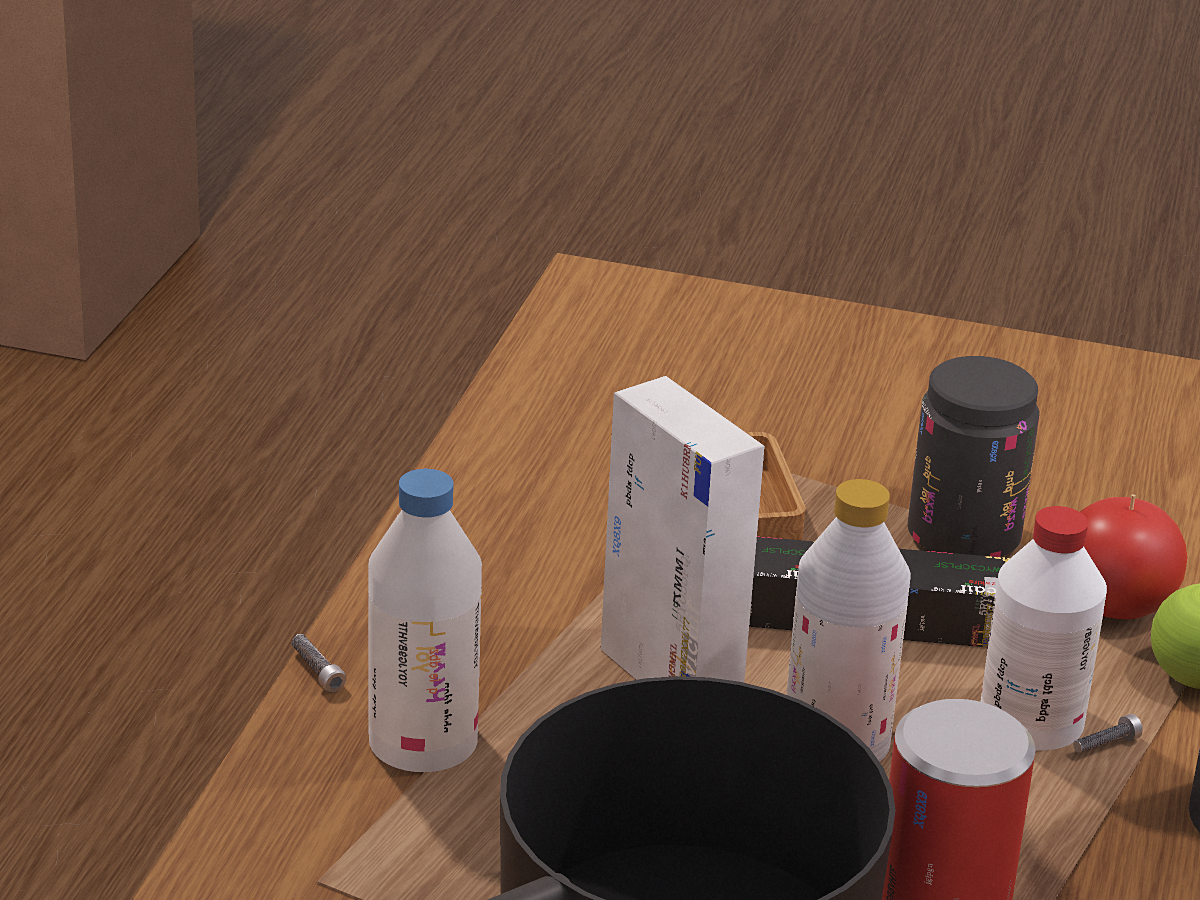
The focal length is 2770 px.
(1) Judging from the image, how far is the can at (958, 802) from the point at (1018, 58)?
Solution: approx. 3.24 metres
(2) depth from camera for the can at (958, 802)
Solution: approx. 1.43 metres
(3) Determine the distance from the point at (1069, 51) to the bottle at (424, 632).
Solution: approx. 3.24 metres
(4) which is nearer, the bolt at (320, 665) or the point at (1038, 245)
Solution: the bolt at (320, 665)
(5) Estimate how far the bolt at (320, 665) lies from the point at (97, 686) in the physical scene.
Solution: approx. 1.36 metres
